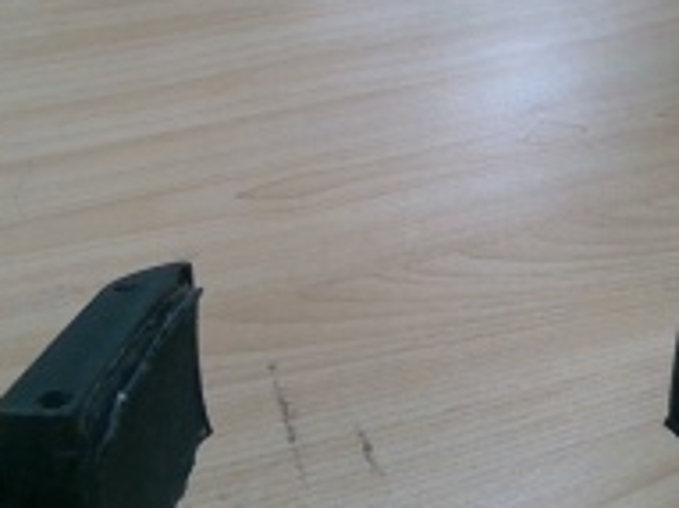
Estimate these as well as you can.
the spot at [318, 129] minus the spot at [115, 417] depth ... 10.3in
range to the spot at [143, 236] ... 11.4in
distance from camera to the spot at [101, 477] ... 2.7in
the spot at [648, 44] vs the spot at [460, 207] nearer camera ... The spot at [460, 207]
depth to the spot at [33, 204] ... 11.7in
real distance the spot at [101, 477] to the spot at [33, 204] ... 9.9in
